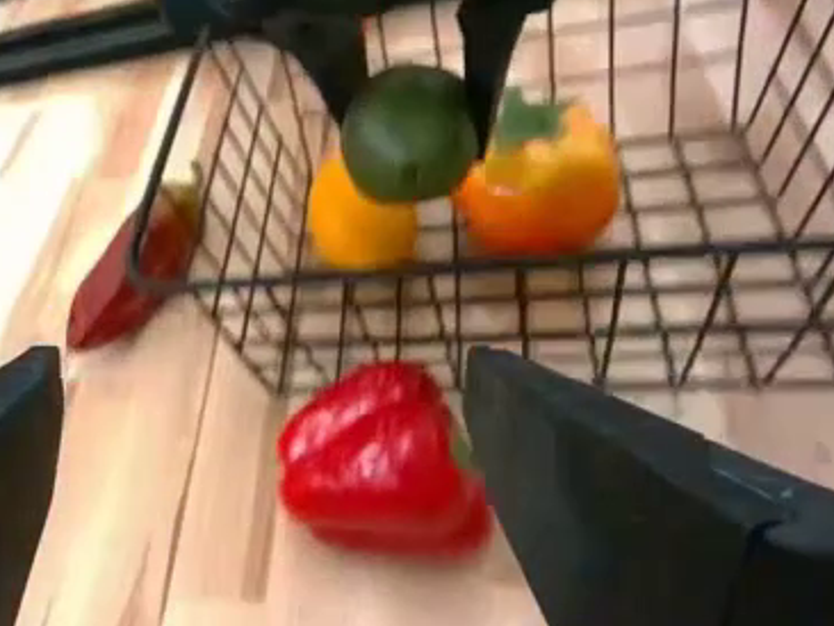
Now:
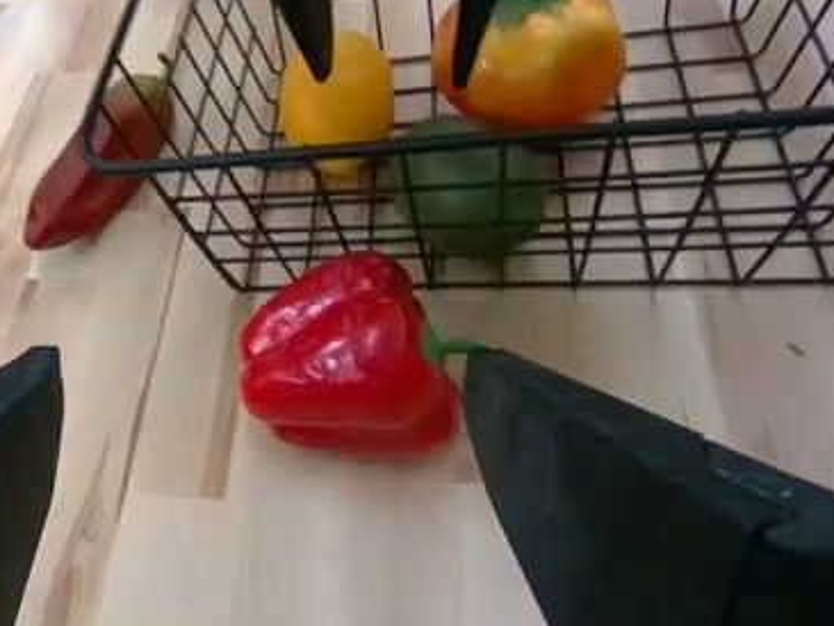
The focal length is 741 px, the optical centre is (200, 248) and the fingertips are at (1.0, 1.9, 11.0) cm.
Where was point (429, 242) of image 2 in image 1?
[455, 347]
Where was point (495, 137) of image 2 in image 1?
[509, 259]
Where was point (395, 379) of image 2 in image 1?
[429, 484]
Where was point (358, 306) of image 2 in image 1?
[391, 414]
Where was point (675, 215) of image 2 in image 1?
[691, 322]
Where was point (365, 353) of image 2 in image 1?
[400, 459]
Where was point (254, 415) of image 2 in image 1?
[292, 518]
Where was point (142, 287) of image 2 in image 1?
[178, 390]
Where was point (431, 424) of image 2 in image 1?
[466, 529]
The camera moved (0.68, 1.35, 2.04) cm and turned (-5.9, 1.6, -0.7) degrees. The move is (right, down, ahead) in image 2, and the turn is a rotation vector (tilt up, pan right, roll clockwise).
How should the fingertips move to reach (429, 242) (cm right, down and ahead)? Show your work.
In image 1: (455, 347)
Lens distortion: small
With the camera's turn undone = (455, 347) rotated by (5.9, -1.6, 0.7) degrees = (429, 272)
Shift in y = 272 - 242 = 30 px
Pixels from centre = 272 - 248 = 24 px
Depth = (focal length × move down - pixels from centre × move ahead) / shift = (741 × 1.35 - 24 × 2.04) / 30 = (1000.35 - 48.96) / 30 = 951.39 / 30 = 31.7 cm
Right of the camera = (x - centre x) × depth / focal length = (429 - 200) × 31.7 / 741 = 9.8 cm
Down from the camera = (y - centre y) × depth / focal length = (242 - 248) × 31.7 / 741 = -0.3 cm
From the fingertips = (right, down, depth) - fingertips = (9.8, -0.3, 31.7) - (1.0, 1.9, 11.0) = (8.8, -2.2, 20.7) cm
Between the fingers? no
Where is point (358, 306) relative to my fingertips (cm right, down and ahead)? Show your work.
In image 1: (391, 414)
Lens distortion: small
With the camera's turn undone = (391, 414) rotated by (5.9, -1.6, 0.7) degrees = (364, 337)
Shift in y = 337 - 306 = 31 px
Pixels from centre = 337 - 248 = 89 px
Depth = (focal length × move down - pixels from centre × move ahead) / shift = (741 × 1.35 - 89 × 2.04) / 31 = (1000.35 - 181.56) / 31 = 818.79 / 31 = 26.4 cm
Right of the camera = (x - centre x) × depth / focal length = (358 - 200) × 26.4 / 741 = 5.6 cm
Down from the camera = (y - centre y) × depth / focal length = (306 - 248) × 26.4 / 741 = 2.1 cm
From the fingertips = (right, down, depth) - fingertips = (5.6, 2.1, 26.4) - (1.0, 1.9, 11.0) = (4.6, 0.2, 15.4) cm
Between the fingers? no
